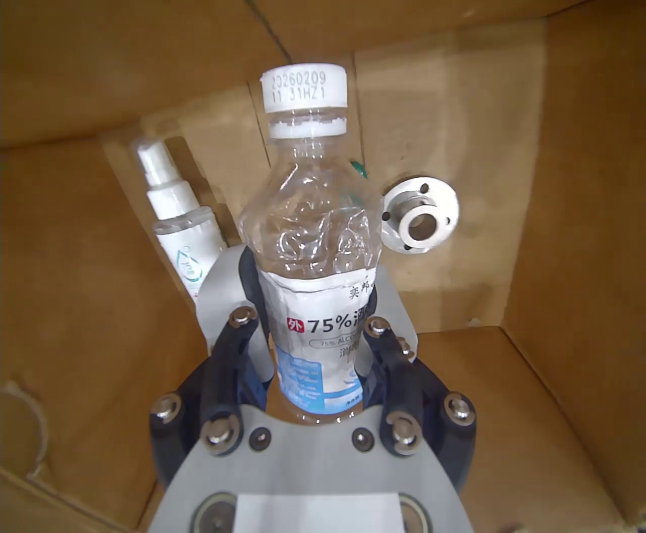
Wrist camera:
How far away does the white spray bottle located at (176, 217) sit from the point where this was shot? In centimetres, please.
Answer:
approximately 15.2 cm
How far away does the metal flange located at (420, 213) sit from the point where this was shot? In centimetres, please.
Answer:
approximately 15.1 cm
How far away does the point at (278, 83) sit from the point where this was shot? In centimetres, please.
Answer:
approximately 7.4 cm
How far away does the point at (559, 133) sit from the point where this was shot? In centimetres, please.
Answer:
approximately 12.4 cm
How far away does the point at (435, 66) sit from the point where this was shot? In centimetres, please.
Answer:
approximately 12.9 cm
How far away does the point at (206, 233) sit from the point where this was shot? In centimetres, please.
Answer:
approximately 16.0 cm
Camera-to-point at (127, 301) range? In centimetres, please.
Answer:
approximately 16.2 cm
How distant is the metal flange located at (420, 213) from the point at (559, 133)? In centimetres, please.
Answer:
approximately 8.8 cm
